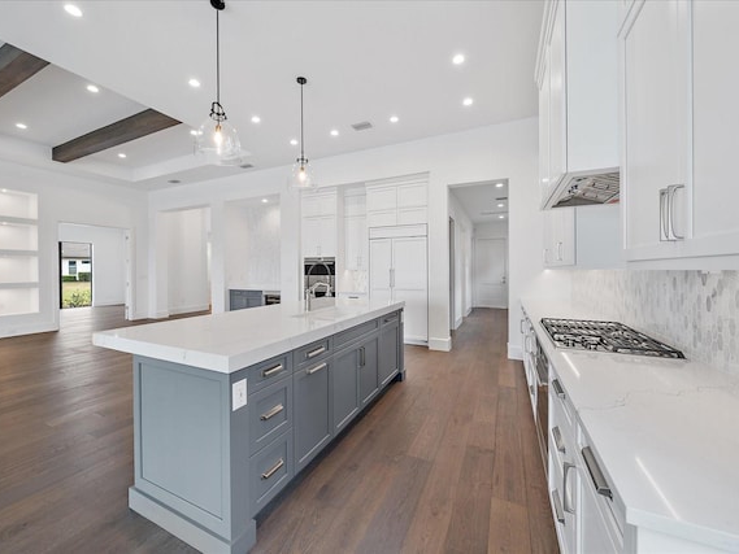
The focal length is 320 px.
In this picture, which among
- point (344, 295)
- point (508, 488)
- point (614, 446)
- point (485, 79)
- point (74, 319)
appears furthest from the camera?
point (74, 319)

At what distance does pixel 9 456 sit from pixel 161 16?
135 inches

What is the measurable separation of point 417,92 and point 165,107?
3213 millimetres

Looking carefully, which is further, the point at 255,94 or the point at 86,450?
the point at 255,94

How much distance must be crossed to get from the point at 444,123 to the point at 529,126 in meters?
1.12

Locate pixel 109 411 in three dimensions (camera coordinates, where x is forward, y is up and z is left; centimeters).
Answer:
(276, -119, 230)

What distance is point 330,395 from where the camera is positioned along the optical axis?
2.08 metres

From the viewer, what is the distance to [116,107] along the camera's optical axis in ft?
14.9

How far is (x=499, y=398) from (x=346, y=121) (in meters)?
3.93

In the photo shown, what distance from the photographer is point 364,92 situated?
12.2ft

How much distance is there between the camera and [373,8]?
8.20 ft

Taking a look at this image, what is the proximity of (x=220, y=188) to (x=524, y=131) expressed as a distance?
6.15 m

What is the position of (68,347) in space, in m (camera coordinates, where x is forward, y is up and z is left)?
(5.05, -1.14, 4.89)

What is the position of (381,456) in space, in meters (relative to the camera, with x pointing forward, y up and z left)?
(2.14, -1.21, -0.08)

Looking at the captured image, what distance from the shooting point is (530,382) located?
2783 mm

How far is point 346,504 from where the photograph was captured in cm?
170

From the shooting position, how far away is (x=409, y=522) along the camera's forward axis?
62.5 inches

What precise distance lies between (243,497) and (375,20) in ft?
11.2

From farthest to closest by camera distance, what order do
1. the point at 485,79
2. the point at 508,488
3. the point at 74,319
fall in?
the point at 74,319 → the point at 485,79 → the point at 508,488

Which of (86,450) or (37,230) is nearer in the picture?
(86,450)

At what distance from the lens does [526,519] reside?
1.60 metres

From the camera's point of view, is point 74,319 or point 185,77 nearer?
point 185,77

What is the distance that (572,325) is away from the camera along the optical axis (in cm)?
215
